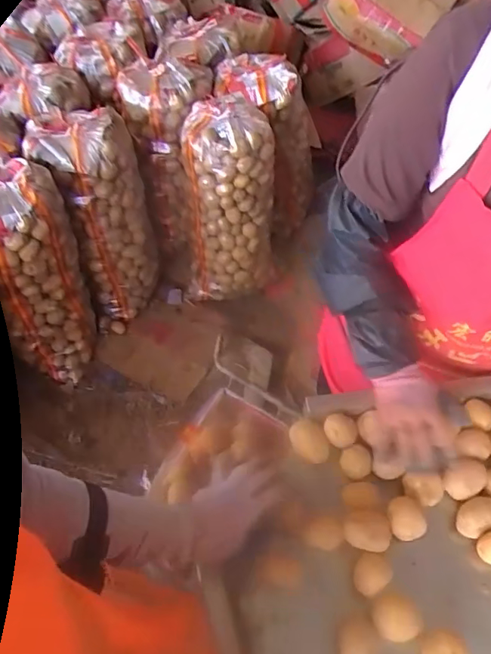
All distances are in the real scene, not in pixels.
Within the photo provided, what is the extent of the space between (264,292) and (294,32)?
3.174 feet

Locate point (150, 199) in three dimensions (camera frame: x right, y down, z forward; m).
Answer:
(-0.292, -0.392, 1.596)

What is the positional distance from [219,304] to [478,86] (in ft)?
4.108

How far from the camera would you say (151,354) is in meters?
1.636

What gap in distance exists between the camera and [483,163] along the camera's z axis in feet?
1.869

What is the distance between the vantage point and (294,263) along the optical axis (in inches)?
68.51

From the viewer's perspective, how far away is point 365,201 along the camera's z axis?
0.662 m

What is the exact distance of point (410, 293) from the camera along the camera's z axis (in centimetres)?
74.2

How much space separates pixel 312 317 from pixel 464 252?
1.061 metres

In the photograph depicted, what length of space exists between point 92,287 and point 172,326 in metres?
0.285

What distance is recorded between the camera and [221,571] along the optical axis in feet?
2.184

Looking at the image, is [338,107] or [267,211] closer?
[267,211]

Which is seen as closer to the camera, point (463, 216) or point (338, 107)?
point (463, 216)

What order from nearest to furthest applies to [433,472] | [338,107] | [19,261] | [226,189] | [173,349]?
1. [433,472]
2. [19,261]
3. [226,189]
4. [173,349]
5. [338,107]

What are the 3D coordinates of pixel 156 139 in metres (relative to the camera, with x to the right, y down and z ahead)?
(-0.246, -0.521, 1.437)

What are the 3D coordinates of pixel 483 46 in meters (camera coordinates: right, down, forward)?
(0.238, -0.281, 0.518)

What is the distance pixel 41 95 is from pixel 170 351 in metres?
0.786

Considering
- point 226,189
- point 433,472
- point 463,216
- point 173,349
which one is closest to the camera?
point 463,216

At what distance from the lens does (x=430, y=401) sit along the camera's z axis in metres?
0.734

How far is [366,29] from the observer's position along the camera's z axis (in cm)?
180.2

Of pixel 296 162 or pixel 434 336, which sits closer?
pixel 434 336

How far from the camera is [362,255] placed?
0.687m

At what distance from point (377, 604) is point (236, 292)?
1.145 meters
